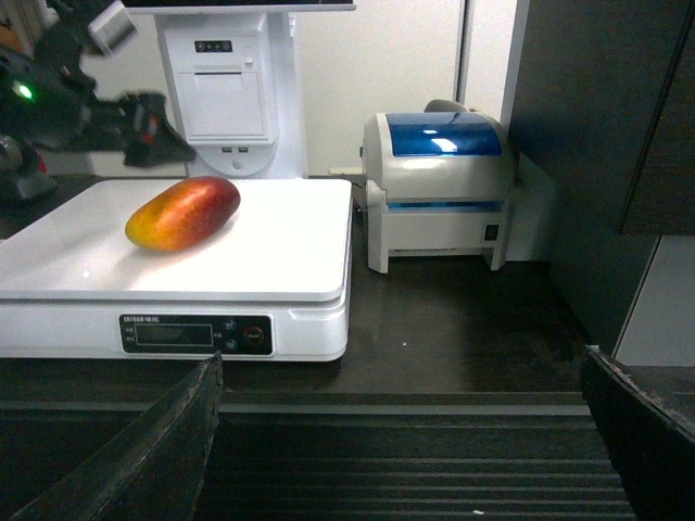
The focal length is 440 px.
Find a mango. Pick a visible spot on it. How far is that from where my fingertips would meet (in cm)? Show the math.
Where the fingertips would meet: at (394, 370), depth ~ 10.1 cm
Mango: at (191, 211), depth ~ 40.4 cm
Ahead = object depth - fingertip depth = 40.4 - 10.1 = 30.3 cm
Right of the fingertips ~ -15.9 cm
Down from the fingertips ~ -7.8 cm
Total distance = sqrt(ahead**2 + right**2 + down**2) = sqrt(30.3**2 + (-15.9)**2 + (-7.8)**2) = 35.1 cm
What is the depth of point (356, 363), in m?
0.418
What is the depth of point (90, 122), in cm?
32.1
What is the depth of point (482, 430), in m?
0.411
